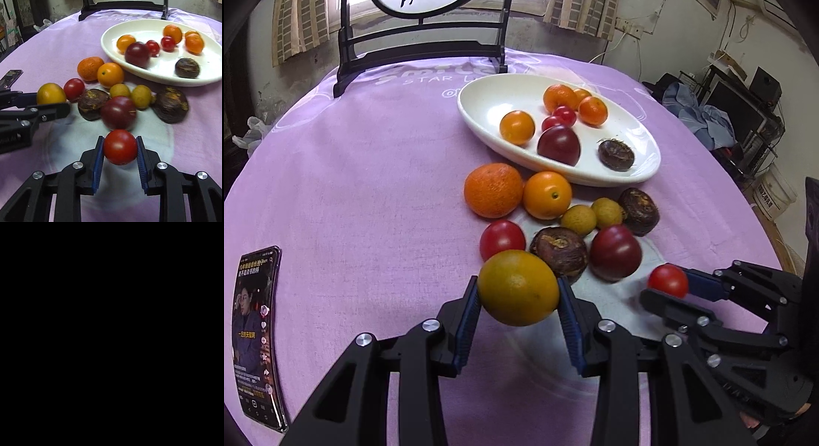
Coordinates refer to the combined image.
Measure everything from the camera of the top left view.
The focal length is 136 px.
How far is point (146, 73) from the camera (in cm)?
16.1
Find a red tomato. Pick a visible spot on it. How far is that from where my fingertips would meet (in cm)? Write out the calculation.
Where the fingertips would meet: pixel (121, 143), depth ≈ 12.9 cm
Red tomato: pixel (120, 147), depth ≈ 10.2 cm
Ahead = object depth - fingertip depth = 10.2 - 12.9 = -2.7 cm
Right of the fingertips ≈ -0.1 cm
Down from the fingertips ≈ -0.5 cm
Straight-line distance = sqrt(ahead^2 + right^2 + down^2) = sqrt((-2.7)^2 + (-0.1)^2 + (-0.5)^2) = 2.7 cm
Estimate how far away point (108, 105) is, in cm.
13.9
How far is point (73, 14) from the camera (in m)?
0.512
